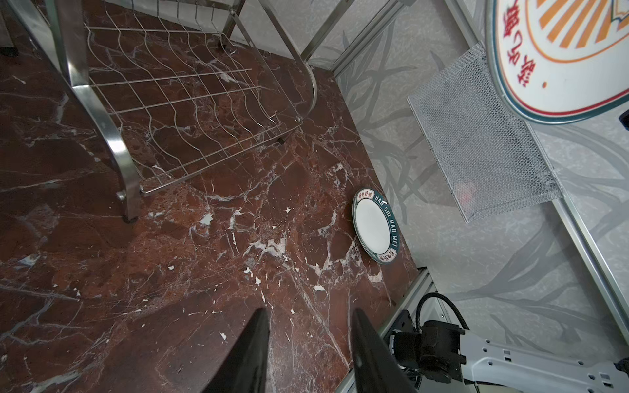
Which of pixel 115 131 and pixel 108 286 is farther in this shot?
pixel 108 286

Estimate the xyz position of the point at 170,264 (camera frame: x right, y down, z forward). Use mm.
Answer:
(-193, 87, 297)

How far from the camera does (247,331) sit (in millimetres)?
79

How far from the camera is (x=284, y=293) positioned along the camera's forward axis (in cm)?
38.7

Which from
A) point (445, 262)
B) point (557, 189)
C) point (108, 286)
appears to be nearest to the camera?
point (108, 286)

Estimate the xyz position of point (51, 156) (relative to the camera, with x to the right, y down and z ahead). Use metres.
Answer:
(-0.307, -0.043, 0.258)

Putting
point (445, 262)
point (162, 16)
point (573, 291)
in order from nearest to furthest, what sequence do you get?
1. point (162, 16)
2. point (573, 291)
3. point (445, 262)

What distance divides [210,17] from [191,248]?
0.423m

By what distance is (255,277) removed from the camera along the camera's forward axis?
1.193 feet

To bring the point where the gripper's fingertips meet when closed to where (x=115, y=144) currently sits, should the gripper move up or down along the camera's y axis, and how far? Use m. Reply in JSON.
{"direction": "up", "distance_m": 0.090}

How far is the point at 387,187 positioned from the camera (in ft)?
2.587

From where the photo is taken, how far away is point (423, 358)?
0.427m

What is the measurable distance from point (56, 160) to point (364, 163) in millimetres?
662

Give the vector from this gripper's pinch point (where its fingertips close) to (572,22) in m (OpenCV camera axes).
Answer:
(0.138, -0.137, 0.023)

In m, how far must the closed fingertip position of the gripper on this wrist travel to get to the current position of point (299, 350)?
0.338

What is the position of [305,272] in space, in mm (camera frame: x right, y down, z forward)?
(-16, 140, 431)

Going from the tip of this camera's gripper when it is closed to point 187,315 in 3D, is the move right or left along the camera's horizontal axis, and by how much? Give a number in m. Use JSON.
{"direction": "left", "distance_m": 0.165}

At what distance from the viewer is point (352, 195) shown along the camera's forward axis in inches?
24.39

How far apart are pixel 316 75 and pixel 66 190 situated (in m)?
0.646

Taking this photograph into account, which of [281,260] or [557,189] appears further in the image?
[557,189]

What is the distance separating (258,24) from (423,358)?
0.788m

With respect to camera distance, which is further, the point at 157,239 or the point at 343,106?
the point at 343,106

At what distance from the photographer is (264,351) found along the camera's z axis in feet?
0.279

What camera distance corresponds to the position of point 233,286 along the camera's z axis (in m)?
0.338

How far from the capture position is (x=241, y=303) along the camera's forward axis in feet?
1.104

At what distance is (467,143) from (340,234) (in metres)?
0.406

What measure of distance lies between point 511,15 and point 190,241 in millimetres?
376
